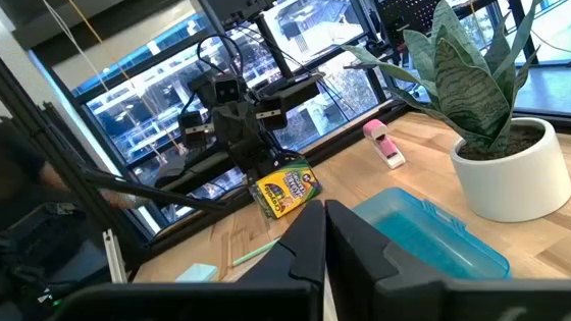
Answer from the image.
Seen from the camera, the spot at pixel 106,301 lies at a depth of 3.5 cm.
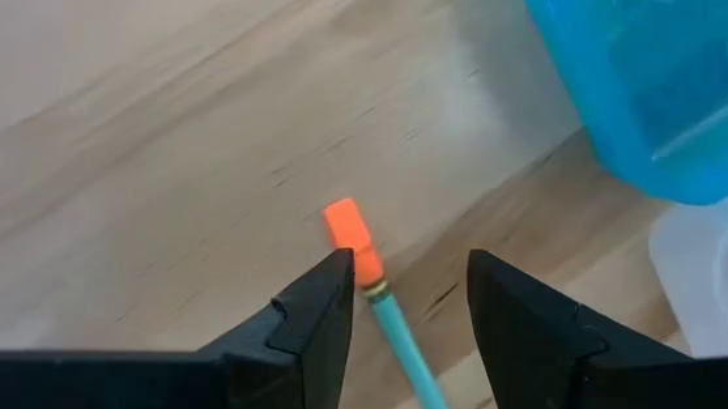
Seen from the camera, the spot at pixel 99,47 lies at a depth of 11.2 cm.
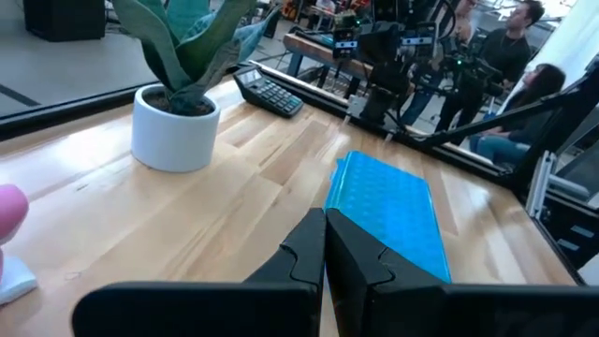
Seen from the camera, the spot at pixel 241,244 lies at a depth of 30.1 cm.
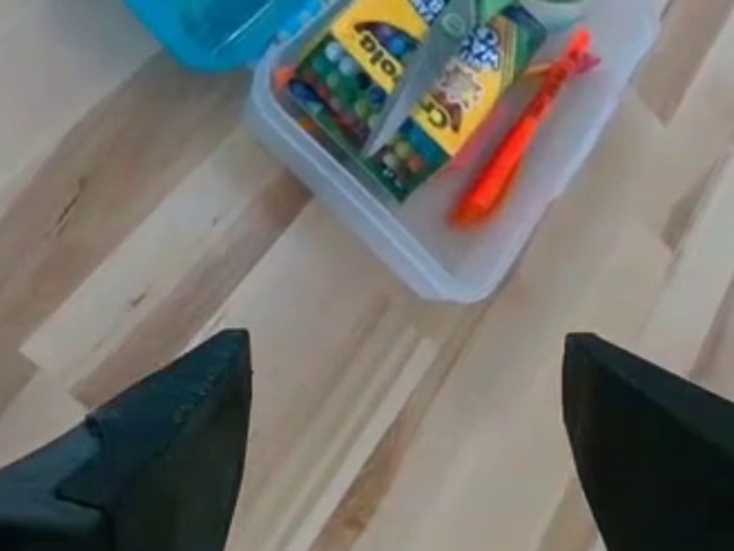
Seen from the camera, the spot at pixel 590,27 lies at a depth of 39.3 cm.
